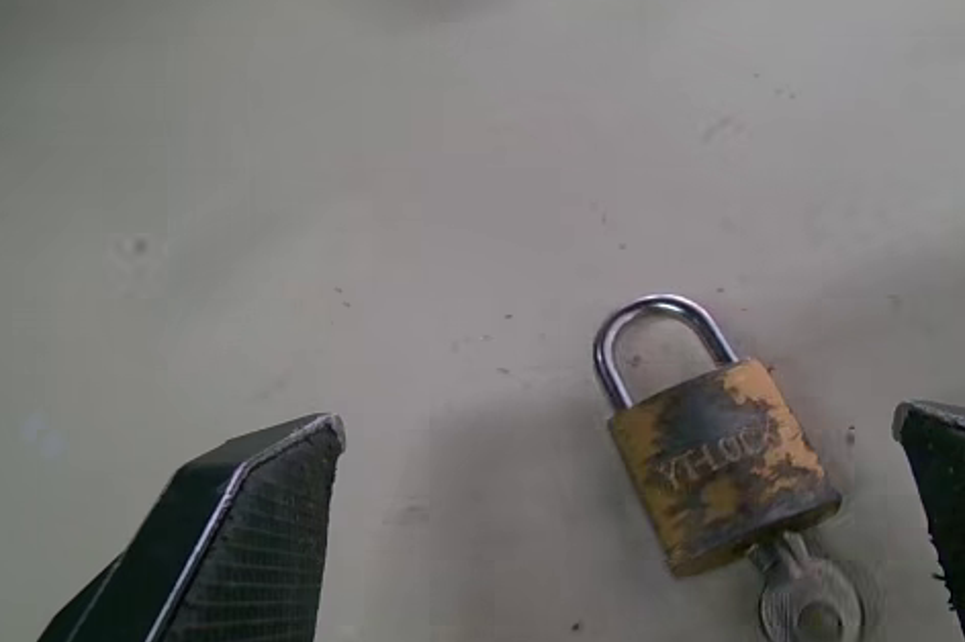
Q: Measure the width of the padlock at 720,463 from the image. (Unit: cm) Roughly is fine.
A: ~2 cm
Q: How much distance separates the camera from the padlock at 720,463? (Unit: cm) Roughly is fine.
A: ~10 cm
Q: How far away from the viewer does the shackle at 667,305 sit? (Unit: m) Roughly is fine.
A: ~0.12 m
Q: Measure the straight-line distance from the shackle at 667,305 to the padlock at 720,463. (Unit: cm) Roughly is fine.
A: ~3 cm
